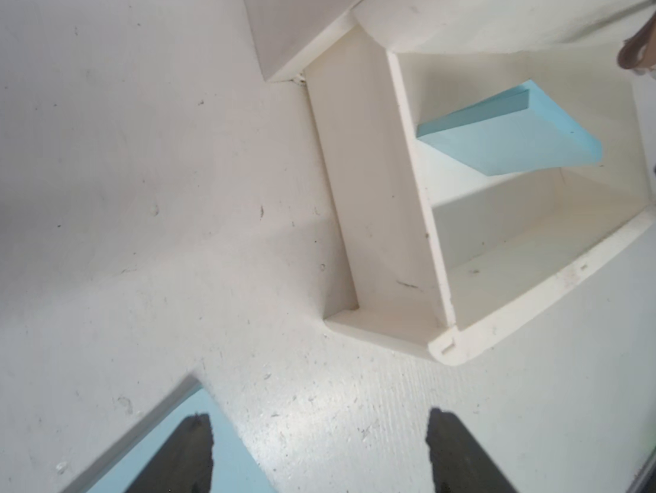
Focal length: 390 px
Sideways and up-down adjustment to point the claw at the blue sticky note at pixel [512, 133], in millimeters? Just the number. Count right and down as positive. 116, -18
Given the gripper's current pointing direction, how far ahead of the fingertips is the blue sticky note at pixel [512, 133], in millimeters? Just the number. 153
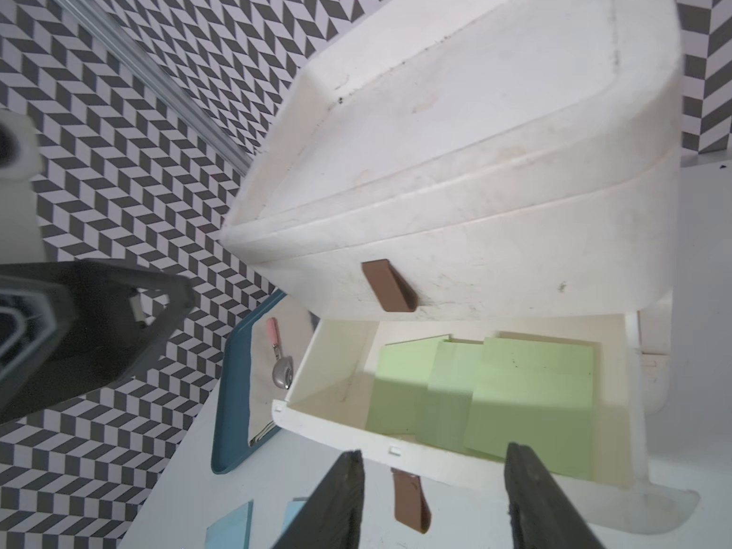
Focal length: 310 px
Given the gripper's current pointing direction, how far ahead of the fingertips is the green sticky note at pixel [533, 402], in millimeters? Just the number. 87
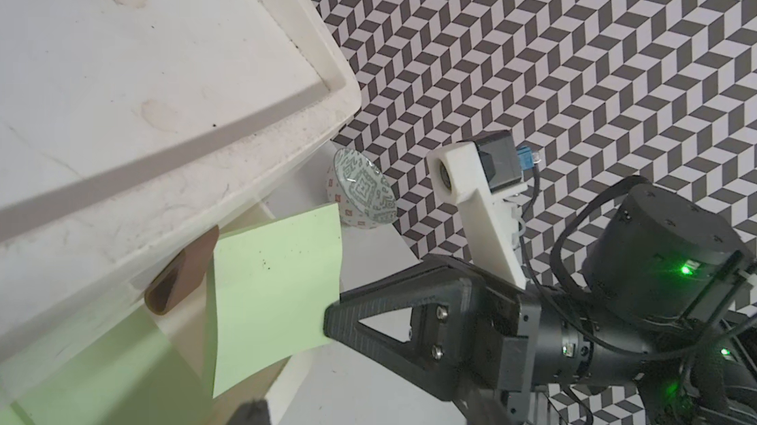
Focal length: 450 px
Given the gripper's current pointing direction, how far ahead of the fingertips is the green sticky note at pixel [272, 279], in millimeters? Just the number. 106
